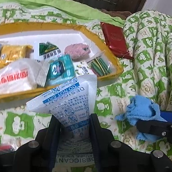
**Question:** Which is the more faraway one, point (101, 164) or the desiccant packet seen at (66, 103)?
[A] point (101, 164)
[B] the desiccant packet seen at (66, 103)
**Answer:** B

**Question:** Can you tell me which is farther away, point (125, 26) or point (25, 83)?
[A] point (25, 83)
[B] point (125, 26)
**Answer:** B

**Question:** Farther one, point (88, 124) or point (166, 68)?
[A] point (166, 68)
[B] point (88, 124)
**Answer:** A

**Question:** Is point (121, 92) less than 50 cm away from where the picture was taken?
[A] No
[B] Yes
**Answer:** B

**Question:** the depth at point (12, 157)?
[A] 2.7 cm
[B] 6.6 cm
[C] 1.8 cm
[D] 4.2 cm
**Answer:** B

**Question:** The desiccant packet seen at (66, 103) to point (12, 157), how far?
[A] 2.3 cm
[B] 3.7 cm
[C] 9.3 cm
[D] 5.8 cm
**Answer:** D

